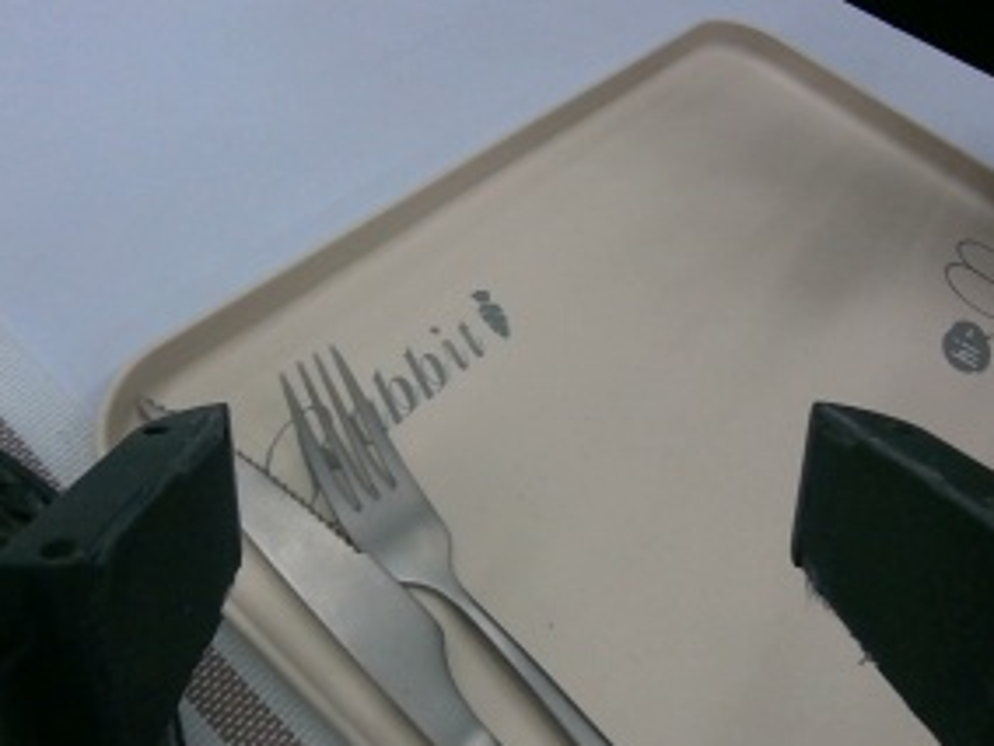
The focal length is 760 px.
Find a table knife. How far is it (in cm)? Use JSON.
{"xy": [379, 621], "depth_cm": 18.4}
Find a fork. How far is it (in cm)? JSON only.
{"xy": [383, 506], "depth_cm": 20.2}
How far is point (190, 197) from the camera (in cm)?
25.6
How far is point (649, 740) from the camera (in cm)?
18.3
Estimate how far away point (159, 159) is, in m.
0.264
